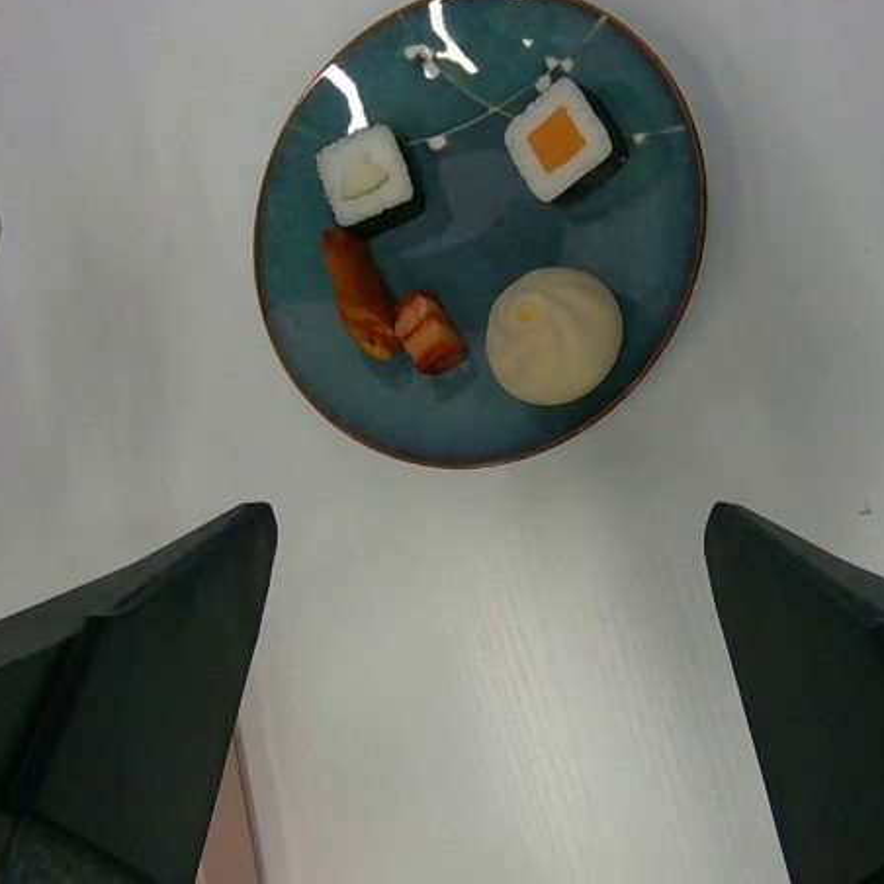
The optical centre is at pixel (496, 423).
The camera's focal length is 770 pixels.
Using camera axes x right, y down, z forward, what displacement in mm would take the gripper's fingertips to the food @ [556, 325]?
25, -58, 152
